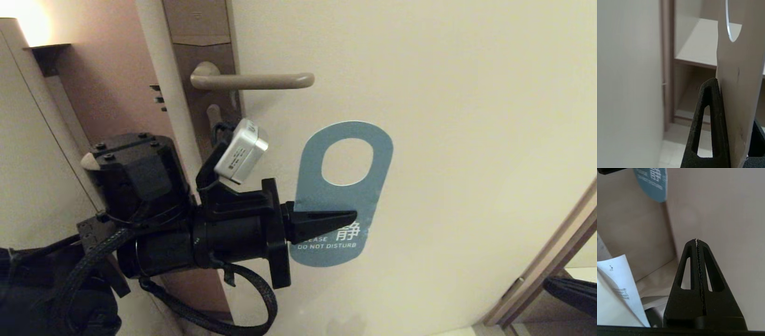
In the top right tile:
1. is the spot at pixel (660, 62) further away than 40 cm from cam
yes
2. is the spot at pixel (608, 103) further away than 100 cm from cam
no
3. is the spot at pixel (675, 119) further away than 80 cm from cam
yes
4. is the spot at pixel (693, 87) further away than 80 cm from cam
yes
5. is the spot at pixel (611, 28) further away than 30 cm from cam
yes
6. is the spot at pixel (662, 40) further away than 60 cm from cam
yes
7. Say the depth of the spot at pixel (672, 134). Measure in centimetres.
It's 123.2 cm away.
